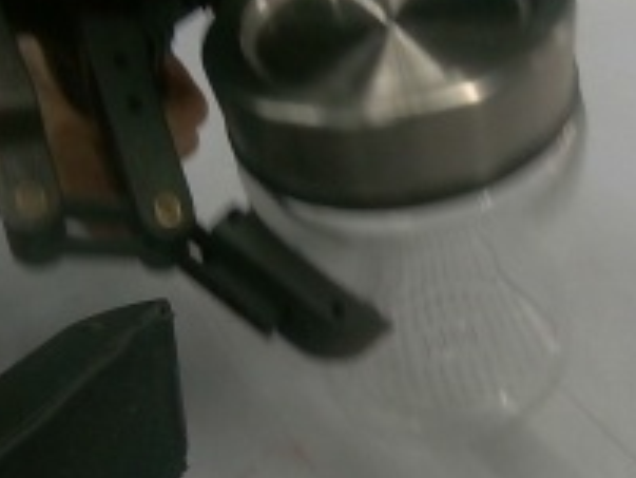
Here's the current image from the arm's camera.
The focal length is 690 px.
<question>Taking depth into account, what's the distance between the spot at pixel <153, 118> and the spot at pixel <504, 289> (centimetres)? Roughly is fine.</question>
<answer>About 18 centimeters</answer>
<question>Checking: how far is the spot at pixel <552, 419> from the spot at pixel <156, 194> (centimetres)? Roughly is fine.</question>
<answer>About 16 centimeters</answer>
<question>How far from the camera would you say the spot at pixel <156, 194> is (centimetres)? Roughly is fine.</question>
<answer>About 15 centimeters</answer>
